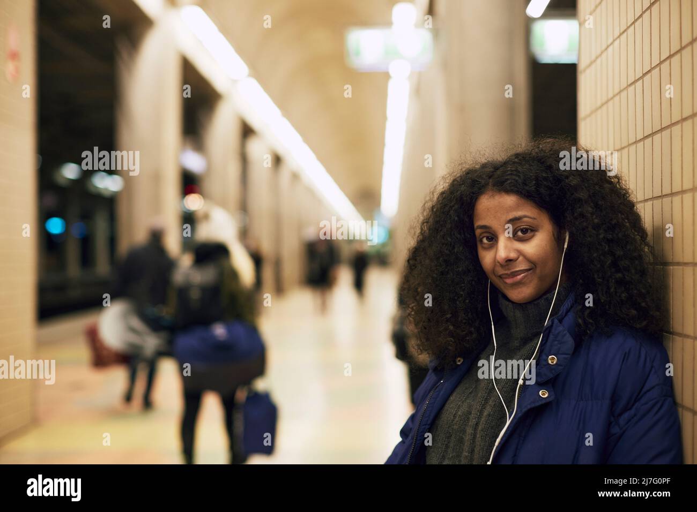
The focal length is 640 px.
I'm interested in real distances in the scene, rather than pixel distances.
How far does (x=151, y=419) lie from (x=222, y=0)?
9.00 metres

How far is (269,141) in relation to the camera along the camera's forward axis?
891 inches

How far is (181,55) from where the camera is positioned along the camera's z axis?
11.5 metres

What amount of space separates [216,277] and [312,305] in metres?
17.2

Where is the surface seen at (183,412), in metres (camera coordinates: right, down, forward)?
(-1.11, 1.05, 4.32)

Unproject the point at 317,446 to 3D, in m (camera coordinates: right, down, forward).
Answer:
(-0.25, 1.55, 5.25)

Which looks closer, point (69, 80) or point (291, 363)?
point (291, 363)

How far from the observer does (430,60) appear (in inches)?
334

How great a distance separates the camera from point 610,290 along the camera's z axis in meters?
1.57

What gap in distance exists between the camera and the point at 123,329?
6.25 m

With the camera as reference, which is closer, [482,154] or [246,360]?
[482,154]

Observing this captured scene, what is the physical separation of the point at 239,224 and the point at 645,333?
15.8 metres

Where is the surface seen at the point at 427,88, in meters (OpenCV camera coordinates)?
(1.57, -3.34, 12.78)

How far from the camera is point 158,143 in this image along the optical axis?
10.1m

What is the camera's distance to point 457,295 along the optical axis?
1893mm

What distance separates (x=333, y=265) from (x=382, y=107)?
8903mm

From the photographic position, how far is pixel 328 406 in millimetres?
6801

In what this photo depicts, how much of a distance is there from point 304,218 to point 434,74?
27.3 m

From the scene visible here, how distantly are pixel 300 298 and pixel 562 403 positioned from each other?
23.8m

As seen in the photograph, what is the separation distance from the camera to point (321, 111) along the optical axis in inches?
1157
